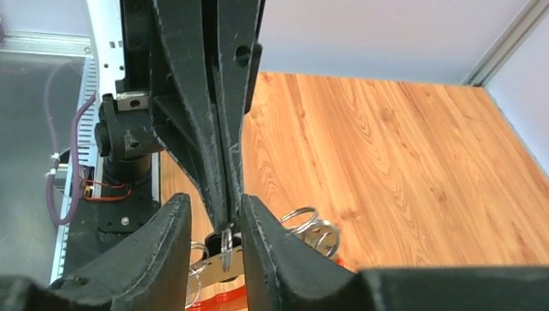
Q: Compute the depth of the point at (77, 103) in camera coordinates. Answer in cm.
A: 63.8 cm
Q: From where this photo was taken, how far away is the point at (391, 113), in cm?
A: 83.2 cm
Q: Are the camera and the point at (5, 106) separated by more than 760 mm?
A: no
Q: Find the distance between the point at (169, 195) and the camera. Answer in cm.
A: 58.2 cm
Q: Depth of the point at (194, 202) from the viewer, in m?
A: 0.586 m
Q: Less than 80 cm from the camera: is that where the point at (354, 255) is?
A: yes
